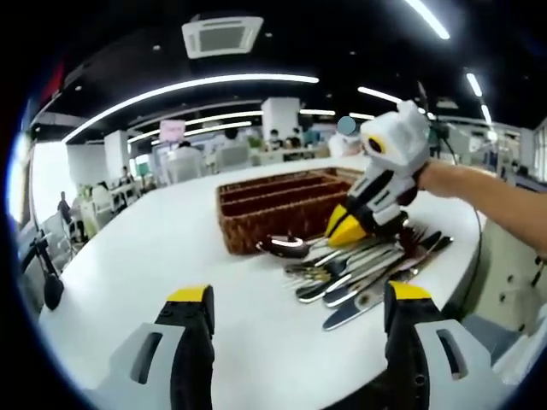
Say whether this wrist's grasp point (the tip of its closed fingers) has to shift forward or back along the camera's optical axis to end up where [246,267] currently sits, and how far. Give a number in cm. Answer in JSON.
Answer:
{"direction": "forward", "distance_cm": 7.4}

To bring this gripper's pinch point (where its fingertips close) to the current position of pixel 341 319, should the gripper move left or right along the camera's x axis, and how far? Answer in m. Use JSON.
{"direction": "right", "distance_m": 0.043}

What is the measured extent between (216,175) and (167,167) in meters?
1.237

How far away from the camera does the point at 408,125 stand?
154 mm

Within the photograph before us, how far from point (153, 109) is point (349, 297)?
17.659ft

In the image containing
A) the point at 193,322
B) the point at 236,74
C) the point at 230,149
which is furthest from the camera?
the point at 236,74

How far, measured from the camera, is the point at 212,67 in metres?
2.273

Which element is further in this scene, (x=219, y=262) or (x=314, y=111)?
(x=314, y=111)

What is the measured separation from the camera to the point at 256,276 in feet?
0.602

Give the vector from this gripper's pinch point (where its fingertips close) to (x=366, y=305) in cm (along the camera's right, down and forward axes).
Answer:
(6.7, 3.0, 0.5)

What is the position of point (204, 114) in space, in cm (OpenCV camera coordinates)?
(-226.5, -256.1, 391.6)

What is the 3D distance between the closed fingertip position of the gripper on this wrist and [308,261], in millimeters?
80

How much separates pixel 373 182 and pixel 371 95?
5.082 m

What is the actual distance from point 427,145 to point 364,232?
13.8cm

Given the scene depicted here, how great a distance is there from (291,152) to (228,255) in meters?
3.082

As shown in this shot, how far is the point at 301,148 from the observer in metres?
3.359

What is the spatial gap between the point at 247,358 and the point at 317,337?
5.3cm

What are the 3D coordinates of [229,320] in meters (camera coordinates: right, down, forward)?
(-0.051, 0.093, 0.127)

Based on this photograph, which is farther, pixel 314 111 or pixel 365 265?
pixel 314 111

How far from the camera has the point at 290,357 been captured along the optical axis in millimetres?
94

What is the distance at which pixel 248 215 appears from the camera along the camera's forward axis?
21.4cm

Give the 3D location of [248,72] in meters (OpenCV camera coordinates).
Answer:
(-0.830, -2.736, 2.739)

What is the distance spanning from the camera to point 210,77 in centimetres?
258.8

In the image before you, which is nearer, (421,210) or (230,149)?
(421,210)

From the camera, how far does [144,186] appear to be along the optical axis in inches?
109.76

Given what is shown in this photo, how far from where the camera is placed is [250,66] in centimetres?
254.6

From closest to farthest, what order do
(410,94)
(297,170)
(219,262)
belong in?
(219,262)
(297,170)
(410,94)
